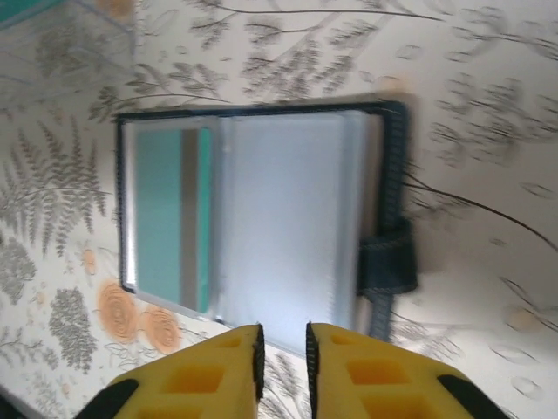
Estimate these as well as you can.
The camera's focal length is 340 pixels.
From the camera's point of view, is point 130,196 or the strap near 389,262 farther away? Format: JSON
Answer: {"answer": "point 130,196"}
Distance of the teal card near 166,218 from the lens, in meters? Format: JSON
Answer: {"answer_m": 0.174}
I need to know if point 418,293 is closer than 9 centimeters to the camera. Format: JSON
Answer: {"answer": false}
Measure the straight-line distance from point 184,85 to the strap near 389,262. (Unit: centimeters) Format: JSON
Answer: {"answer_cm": 13.0}
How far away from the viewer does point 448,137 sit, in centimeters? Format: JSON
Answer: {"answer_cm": 11.5}
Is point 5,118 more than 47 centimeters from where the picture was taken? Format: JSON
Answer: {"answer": false}
